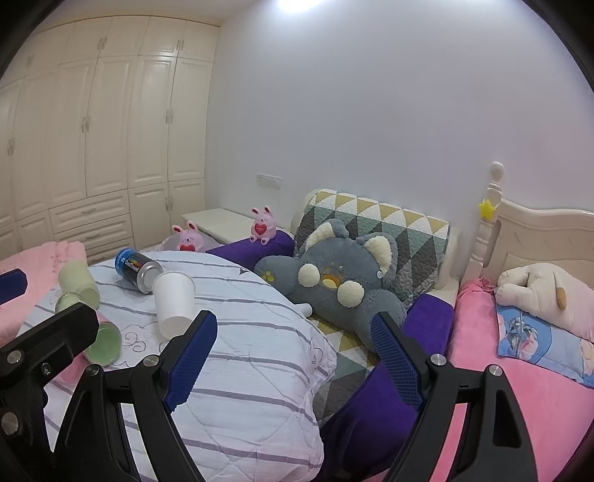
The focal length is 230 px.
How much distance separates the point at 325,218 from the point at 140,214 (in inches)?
65.98

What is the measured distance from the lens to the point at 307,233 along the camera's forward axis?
1048 mm

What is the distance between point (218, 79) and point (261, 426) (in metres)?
2.396

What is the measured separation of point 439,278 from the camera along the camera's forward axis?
2.329 ft

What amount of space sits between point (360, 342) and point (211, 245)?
3.279 feet

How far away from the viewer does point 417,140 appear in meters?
0.798

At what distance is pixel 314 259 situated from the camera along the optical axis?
0.879 metres

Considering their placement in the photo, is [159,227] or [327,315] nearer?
[327,315]

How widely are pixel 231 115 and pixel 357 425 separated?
202.6 cm

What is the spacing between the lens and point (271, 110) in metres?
1.304

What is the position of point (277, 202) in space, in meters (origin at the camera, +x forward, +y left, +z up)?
(1.486, 0.105, 0.337)

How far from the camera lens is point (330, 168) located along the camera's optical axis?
3.770 ft

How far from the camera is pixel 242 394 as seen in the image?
21.4cm

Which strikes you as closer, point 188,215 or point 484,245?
point 484,245

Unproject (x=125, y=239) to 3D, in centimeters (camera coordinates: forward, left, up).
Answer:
(164.9, 150.2, 12.9)

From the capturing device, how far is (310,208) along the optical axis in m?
1.070

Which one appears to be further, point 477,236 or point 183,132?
point 183,132

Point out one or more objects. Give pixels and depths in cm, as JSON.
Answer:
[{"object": "table", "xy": [253, 371], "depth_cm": 24.8}]
